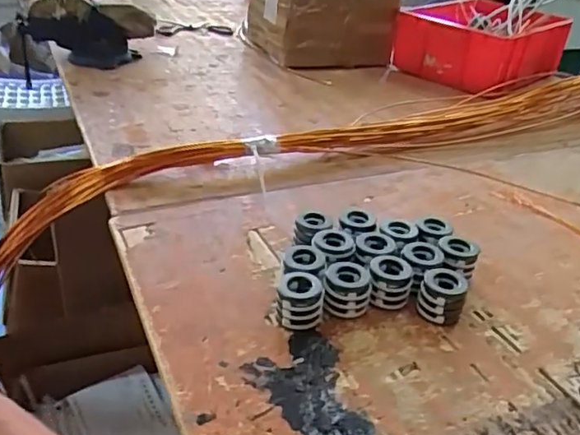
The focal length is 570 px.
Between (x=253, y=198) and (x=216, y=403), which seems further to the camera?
(x=253, y=198)

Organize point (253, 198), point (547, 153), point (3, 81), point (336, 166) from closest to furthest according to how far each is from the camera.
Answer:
point (253, 198) → point (336, 166) → point (547, 153) → point (3, 81)

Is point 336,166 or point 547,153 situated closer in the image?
point 336,166

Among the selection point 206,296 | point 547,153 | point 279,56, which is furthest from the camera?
point 279,56

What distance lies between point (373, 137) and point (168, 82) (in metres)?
0.529

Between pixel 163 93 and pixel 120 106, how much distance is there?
0.128 meters

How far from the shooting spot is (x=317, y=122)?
45.05 inches

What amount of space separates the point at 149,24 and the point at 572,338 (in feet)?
3.936

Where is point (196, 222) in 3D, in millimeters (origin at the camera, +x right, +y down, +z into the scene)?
(-126, 6, 766)

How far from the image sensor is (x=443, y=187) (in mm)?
901

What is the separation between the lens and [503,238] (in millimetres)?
794

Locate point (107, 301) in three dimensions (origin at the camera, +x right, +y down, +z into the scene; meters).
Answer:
(-0.324, 0.149, 1.019)

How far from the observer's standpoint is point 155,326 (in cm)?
58.4

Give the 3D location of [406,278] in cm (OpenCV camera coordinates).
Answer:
(12.7, 6.6, 61.7)

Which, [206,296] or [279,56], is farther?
[279,56]

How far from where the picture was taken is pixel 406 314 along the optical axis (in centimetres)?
62.4

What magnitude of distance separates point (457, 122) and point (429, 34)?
1.295 feet

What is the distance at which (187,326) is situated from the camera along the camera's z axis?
58.0 centimetres

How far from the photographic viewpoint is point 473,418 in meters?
0.509

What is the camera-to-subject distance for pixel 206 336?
57.4cm

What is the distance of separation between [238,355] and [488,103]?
84.7 cm

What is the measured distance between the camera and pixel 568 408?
0.531m

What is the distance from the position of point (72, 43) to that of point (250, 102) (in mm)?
469
